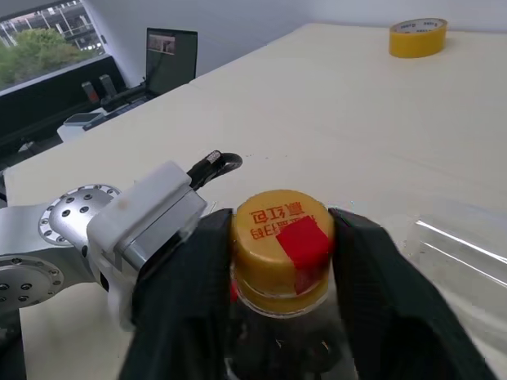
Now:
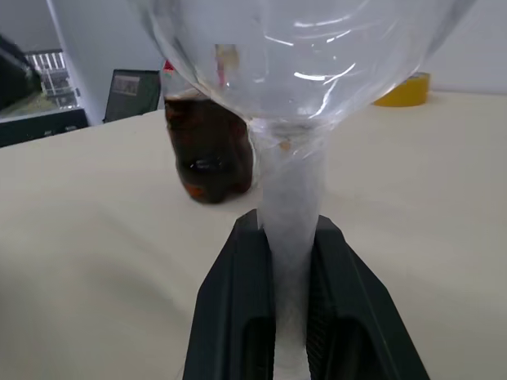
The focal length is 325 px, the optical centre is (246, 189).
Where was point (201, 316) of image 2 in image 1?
on the gripper
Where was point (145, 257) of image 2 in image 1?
hidden
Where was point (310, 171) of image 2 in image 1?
moved
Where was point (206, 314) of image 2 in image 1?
on the gripper
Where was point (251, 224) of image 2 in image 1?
on the gripper
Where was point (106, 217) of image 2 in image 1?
hidden
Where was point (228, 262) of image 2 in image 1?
on the gripper
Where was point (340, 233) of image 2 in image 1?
on the gripper
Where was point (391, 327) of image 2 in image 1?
on the gripper
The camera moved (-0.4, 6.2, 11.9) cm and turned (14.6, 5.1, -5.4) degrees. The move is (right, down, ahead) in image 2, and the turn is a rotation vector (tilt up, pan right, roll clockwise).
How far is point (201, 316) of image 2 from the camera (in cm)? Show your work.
Same point in image 1: it moves with the camera, so can't triangulate
Estimated depth ≈ 6.0 cm
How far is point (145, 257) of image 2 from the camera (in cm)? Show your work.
Same point in image 1: hidden, so can't triangulate
Estimated depth ≈ 20.1 cm
